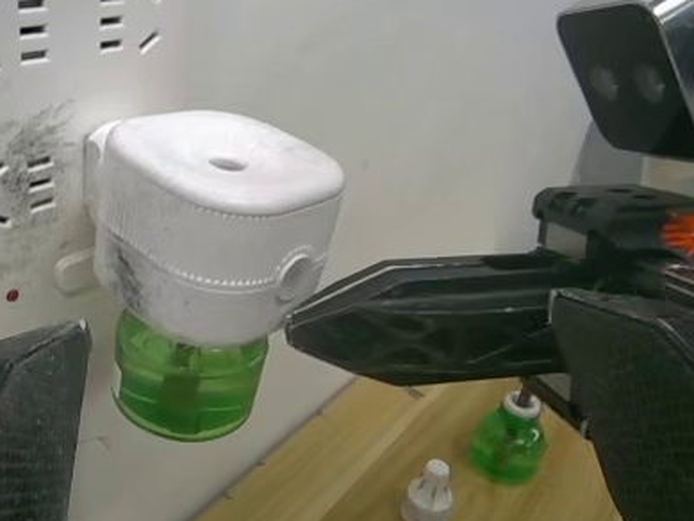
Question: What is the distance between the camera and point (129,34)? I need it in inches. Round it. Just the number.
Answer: 7

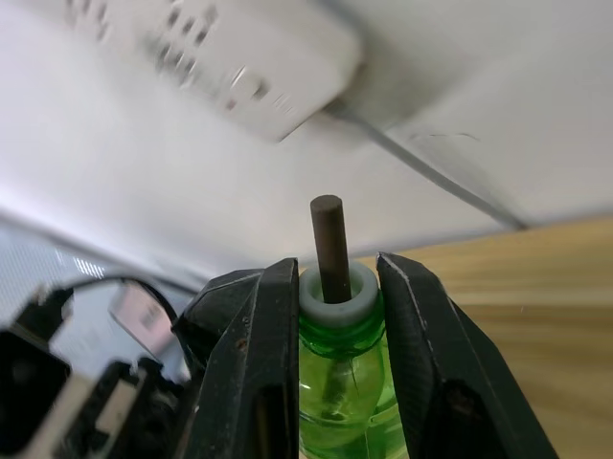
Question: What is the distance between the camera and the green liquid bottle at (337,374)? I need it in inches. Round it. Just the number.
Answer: 4

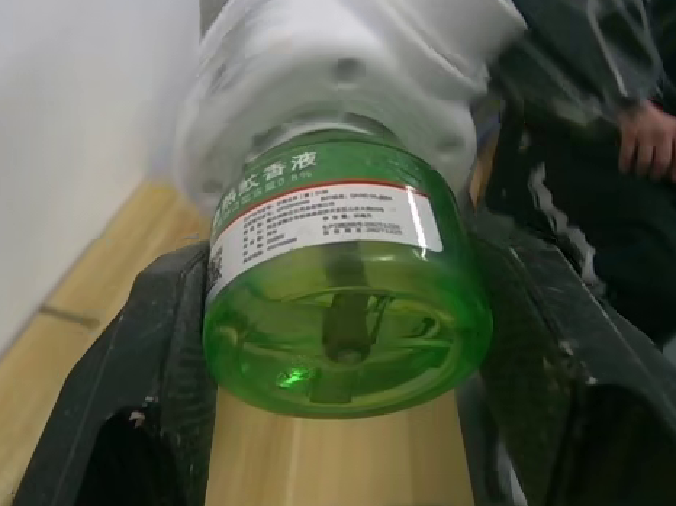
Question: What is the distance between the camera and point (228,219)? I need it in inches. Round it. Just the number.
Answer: 3

